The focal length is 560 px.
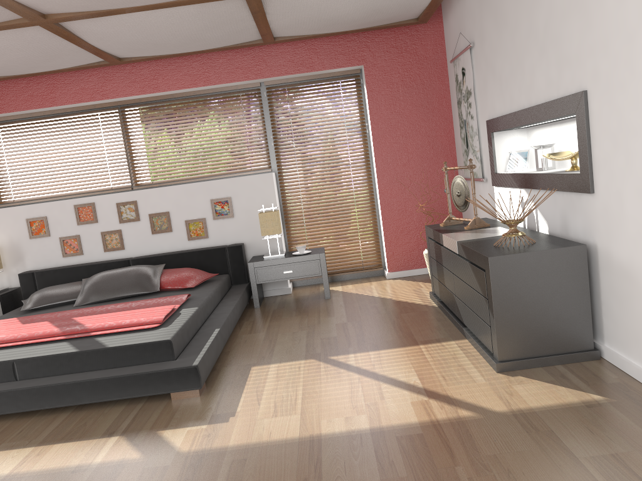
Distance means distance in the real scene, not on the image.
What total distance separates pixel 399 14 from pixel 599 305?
2929 millimetres

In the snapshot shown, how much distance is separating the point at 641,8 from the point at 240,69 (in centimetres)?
380

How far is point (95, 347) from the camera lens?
3.24m

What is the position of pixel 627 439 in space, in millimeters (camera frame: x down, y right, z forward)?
(751, 1157, 2097)

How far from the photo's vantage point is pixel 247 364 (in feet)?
11.6

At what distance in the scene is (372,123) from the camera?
5.40 m

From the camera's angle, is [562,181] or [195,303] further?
[195,303]

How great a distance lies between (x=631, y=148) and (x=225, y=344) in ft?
9.36

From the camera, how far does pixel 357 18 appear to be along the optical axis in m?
4.46

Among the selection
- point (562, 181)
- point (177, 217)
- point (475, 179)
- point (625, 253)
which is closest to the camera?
point (625, 253)

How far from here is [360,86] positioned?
18.2 ft

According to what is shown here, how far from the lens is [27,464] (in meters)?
2.55

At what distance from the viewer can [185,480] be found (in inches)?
87.6

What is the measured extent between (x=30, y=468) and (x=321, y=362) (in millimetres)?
1611

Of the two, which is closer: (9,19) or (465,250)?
(465,250)

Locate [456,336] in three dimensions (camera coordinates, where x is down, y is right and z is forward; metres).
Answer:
(0.61, 0.86, 3.54)

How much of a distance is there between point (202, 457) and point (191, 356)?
0.91m

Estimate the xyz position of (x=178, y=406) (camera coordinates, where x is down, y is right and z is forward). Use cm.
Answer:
(89, -77, 300)

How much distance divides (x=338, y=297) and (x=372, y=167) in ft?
4.72

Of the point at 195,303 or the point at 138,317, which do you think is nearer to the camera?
the point at 138,317

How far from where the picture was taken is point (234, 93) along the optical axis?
553cm

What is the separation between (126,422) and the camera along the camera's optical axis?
287 centimetres

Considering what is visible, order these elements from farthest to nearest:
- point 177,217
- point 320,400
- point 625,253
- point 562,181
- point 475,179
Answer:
1. point 177,217
2. point 475,179
3. point 562,181
4. point 320,400
5. point 625,253
